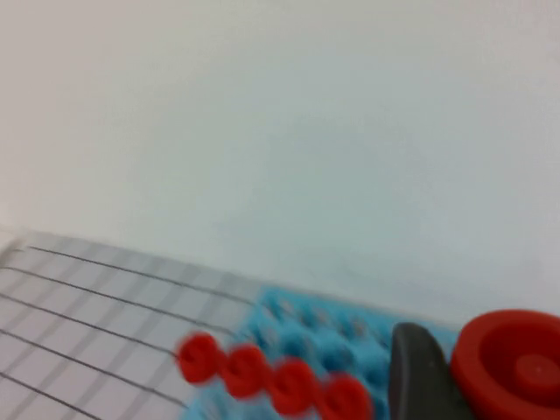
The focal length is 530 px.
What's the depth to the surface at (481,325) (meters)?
roughly 0.109 m
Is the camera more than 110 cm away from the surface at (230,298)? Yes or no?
no
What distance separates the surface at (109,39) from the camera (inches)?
roughly 16.9 in
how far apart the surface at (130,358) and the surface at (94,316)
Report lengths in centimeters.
roughly 7.9 cm
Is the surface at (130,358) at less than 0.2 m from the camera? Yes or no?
no
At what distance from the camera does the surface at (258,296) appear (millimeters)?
roughly 517 mm
